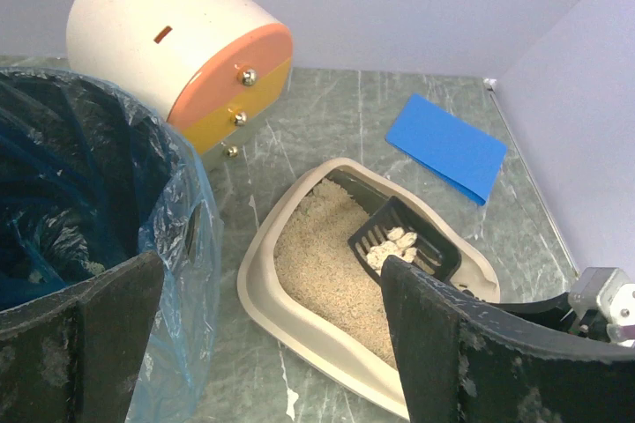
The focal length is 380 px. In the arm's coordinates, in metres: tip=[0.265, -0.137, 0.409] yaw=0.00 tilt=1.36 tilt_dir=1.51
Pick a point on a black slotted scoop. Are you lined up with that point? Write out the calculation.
Black slotted scoop: at (439, 256)
Spot straight below the gripper: (198, 359)
Gap right in the picture: about 0.270 m
Gap up in the picture: about 0.117 m
Picture right, in the arm's axes = (cos(yaw), sin(yaw)) = (cos(0.00), sin(0.00)) = (1.000, 0.000)
Picture up, in the arm's axes = (-sin(yaw), cos(yaw)) = (0.000, 1.000)
Move = gap right * picture right + gap up * picture up = 0.270 * (1.000, 0.000) + 0.117 * (0.000, 1.000) = (0.270, 0.117) m
New position = tip + move = (0.265, -0.137) + (0.270, 0.117) = (0.535, -0.020) m
Distance to move = sqrt(0.270^2 + 0.117^2) = 0.294 m
Lined up (within 0.02 m)? 0.294 >= 0.02, so no
